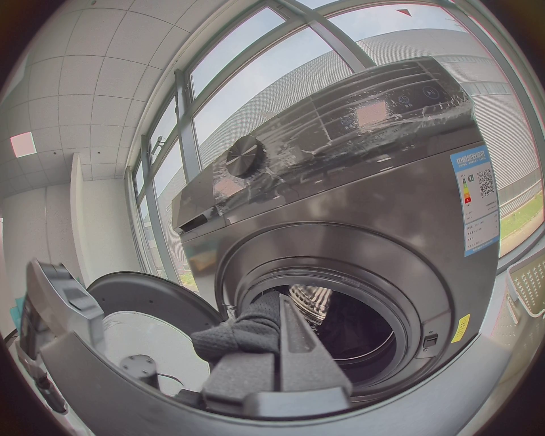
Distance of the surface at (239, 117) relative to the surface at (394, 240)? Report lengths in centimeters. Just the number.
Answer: 121.5
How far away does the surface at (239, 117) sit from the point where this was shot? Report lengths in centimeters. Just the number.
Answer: 97.3
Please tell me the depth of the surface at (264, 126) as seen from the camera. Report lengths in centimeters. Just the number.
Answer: 18.5
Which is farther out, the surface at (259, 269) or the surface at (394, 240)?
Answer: surface at (259, 269)
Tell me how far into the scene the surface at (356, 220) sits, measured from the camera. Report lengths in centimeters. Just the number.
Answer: 14.5
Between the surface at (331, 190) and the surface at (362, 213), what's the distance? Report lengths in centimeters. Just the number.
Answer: 4.0
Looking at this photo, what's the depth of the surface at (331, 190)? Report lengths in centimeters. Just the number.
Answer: 15.1
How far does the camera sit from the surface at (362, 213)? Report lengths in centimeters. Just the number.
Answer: 14.1
